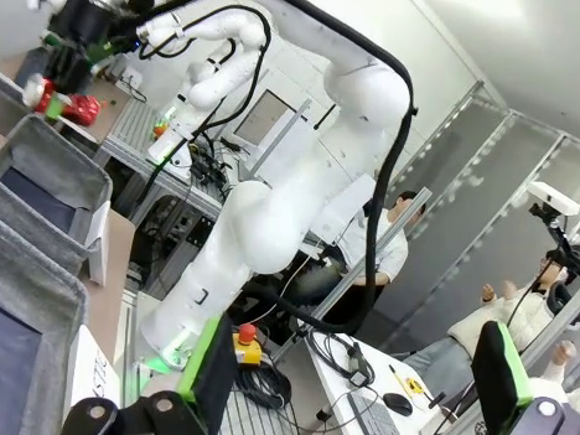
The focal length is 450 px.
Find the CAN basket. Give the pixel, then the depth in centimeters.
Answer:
(82, 171), 83.6 centimeters

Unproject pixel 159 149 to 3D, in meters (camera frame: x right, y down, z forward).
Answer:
(-0.546, -0.282, 1.808)

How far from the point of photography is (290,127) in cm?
193.5

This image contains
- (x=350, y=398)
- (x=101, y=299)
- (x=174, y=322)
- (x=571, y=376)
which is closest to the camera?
(x=101, y=299)

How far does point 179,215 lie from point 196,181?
26.3 cm

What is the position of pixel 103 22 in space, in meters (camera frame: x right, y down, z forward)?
(-0.275, -0.280, 0.575)

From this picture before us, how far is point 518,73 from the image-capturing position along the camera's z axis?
2.905m

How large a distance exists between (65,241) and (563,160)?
286.7 centimetres

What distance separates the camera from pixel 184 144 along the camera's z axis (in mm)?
1885

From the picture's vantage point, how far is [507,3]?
2.352m

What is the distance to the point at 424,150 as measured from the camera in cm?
364.5

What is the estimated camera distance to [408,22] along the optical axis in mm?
3111

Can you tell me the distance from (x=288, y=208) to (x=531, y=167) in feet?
8.235

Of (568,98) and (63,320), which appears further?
(568,98)

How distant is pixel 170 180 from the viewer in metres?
1.839

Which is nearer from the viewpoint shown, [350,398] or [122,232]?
[122,232]

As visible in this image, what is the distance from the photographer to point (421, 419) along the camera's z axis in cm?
115.3

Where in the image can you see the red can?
[71,108]

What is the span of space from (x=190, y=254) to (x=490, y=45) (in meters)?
2.551
